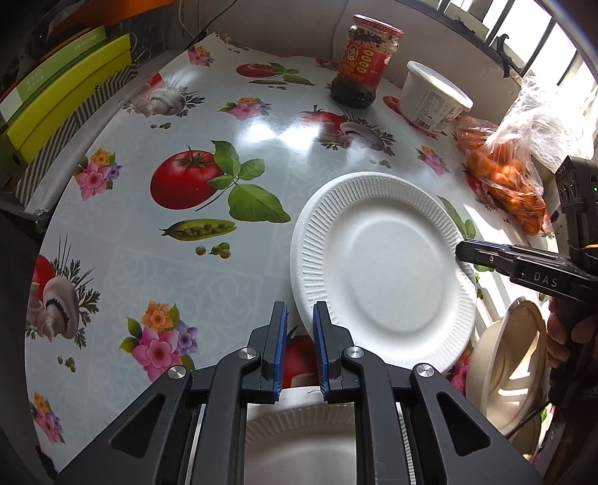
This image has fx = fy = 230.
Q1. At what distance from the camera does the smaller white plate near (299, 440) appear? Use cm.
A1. I'd estimate 10.9 centimeters.

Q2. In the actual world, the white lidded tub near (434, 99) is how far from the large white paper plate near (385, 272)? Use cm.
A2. Looks like 27.0 centimeters.

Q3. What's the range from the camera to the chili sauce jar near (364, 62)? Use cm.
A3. I'd estimate 20.0 centimeters.

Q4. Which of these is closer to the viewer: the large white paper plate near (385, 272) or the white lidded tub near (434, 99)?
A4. The large white paper plate, by the look of it.

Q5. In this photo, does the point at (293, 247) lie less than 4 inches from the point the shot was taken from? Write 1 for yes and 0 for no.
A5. 0

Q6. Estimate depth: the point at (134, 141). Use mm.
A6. It's 180 millimeters away.

